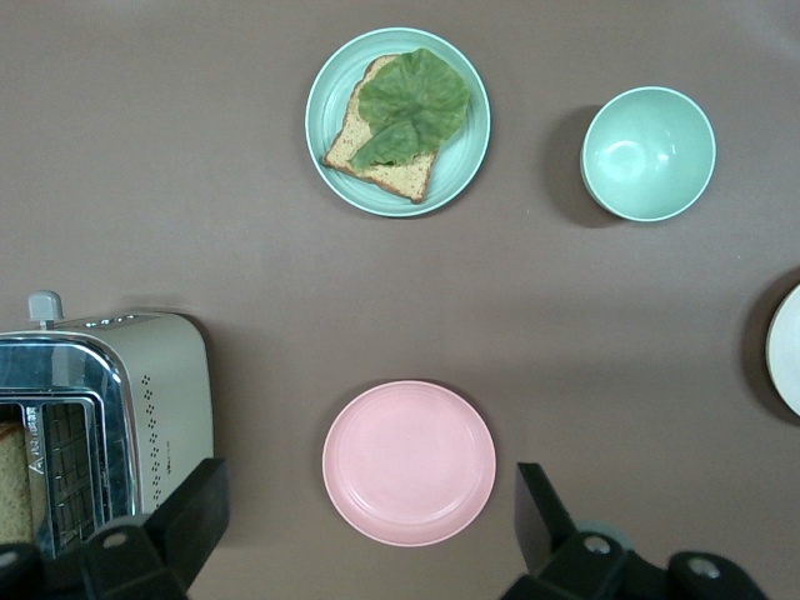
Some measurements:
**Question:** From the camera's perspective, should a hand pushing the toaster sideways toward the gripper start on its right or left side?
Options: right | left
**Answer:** left

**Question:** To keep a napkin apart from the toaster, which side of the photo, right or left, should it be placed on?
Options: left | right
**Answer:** right

